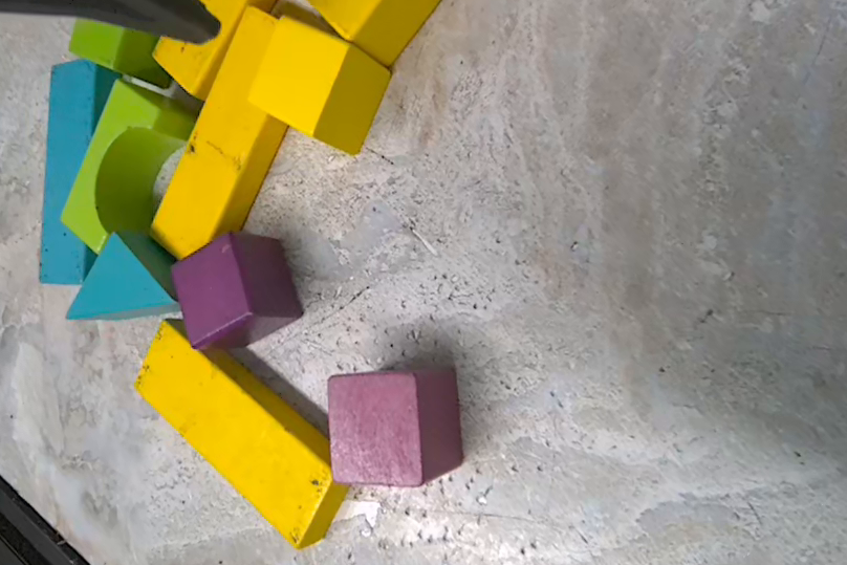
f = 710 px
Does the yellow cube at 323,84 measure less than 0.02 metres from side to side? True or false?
false
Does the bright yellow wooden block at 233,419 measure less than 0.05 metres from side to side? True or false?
true
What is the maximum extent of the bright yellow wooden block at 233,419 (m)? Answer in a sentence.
Taking its longest dimension, the bright yellow wooden block at 233,419 measures about 0.090 metres.
